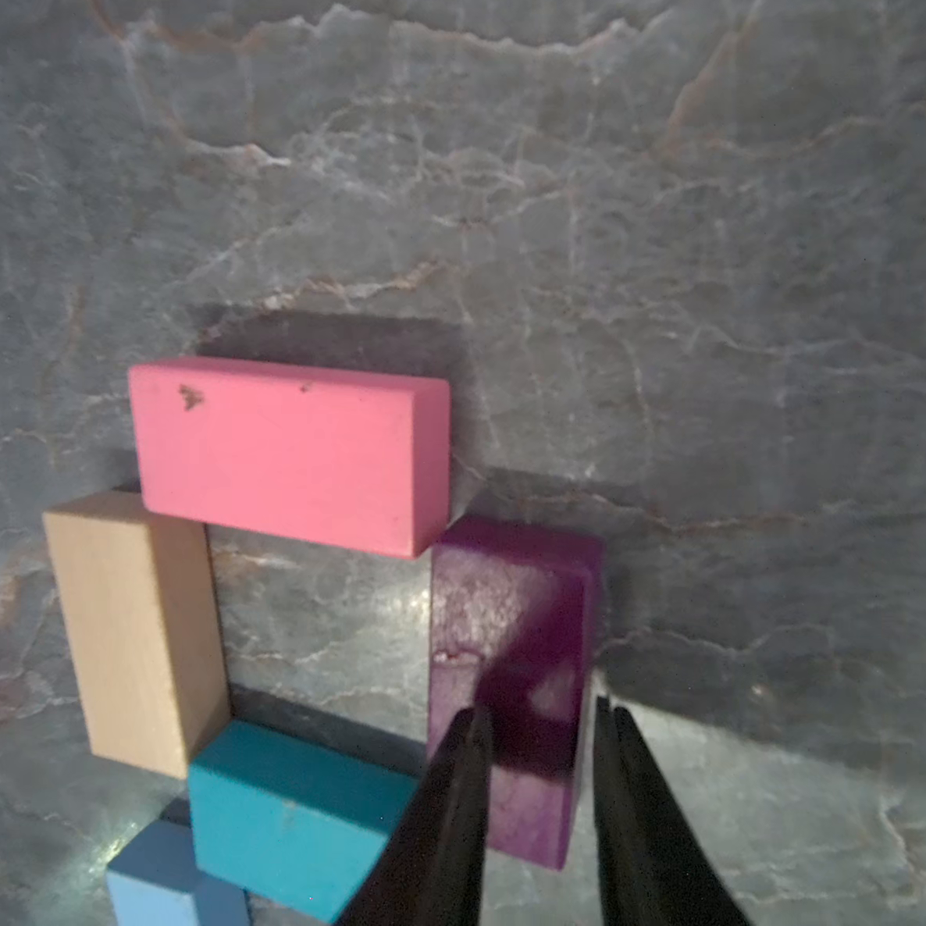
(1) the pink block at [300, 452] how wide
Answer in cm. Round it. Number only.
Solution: 3
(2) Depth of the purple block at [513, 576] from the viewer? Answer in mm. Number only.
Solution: 87
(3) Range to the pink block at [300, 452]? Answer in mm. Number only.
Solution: 94
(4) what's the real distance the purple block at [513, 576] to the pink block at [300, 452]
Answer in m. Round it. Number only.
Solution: 0.04
